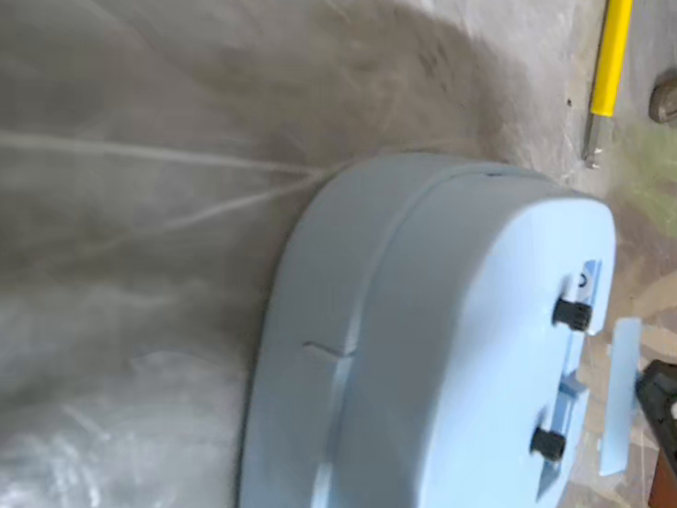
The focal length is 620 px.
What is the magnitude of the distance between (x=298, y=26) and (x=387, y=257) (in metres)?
0.040

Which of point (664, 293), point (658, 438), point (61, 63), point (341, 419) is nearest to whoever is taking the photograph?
point (61, 63)

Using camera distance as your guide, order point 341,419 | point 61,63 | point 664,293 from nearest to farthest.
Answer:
point 61,63
point 341,419
point 664,293

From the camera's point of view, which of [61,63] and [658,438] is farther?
[658,438]

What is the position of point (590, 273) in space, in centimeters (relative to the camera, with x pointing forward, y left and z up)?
(14.7, -6.3, -0.5)

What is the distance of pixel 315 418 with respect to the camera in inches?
4.35

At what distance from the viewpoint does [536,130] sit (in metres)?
0.192

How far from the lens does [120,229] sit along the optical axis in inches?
3.94

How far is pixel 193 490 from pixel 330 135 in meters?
0.063

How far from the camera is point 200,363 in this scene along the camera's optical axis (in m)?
0.116

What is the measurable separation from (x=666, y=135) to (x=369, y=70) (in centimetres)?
27.0

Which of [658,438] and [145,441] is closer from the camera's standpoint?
[145,441]

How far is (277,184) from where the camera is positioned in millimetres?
118

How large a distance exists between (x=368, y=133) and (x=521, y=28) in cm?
6.8

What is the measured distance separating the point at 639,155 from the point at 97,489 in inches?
10.62

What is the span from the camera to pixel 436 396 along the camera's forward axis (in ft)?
0.326

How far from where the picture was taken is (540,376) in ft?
0.427

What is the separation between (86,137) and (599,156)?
18.5 centimetres

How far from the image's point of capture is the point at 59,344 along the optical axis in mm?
98

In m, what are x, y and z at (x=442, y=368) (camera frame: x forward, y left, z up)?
(0.099, -0.017, -0.017)

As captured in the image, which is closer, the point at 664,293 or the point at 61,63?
the point at 61,63

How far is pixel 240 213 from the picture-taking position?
11.4 cm

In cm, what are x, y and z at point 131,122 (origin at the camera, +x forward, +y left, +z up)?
(9.7, 2.6, 1.7)
